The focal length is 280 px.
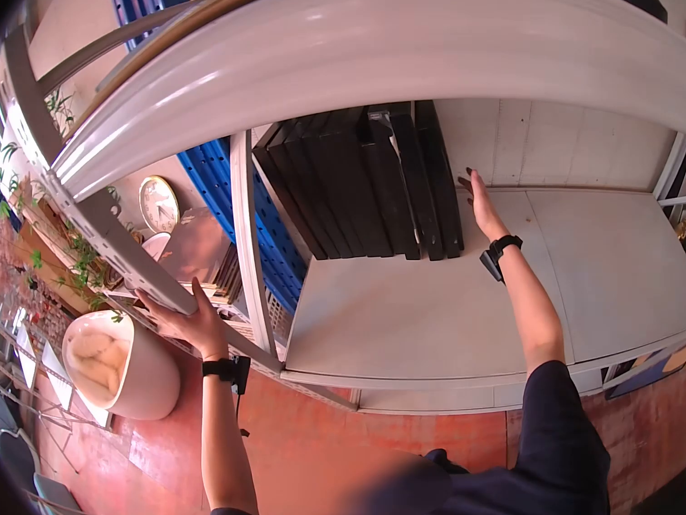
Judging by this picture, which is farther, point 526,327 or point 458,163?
point 458,163

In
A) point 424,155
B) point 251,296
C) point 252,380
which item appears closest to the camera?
point 424,155

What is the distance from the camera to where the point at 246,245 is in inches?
22.17

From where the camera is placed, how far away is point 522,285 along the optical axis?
0.393 m

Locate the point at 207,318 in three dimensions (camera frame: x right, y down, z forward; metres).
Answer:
(-0.205, 0.092, 0.380)

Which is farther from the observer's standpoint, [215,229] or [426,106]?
[215,229]

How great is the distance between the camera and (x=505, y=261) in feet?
1.442

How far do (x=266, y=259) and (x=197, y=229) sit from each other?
29.0cm

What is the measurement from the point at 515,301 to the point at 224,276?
2.288 ft

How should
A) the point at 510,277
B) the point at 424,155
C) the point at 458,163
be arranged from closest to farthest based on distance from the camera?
the point at 510,277
the point at 424,155
the point at 458,163

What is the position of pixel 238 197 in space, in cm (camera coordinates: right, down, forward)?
(-22.2, -12.2, 54.9)

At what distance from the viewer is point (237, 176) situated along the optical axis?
0.541 m

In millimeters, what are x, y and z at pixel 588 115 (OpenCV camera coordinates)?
(707, -414, 496)

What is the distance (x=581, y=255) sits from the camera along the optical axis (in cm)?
56.3

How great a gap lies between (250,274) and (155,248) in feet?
2.339

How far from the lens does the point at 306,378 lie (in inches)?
22.83

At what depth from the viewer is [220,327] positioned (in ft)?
1.314

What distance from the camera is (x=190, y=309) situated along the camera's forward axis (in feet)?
1.199

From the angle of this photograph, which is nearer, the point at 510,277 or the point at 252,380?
the point at 510,277

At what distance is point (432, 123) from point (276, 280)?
71.6cm

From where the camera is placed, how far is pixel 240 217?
1.822 ft

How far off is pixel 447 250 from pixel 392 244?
13.9cm

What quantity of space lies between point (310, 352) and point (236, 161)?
0.451 meters
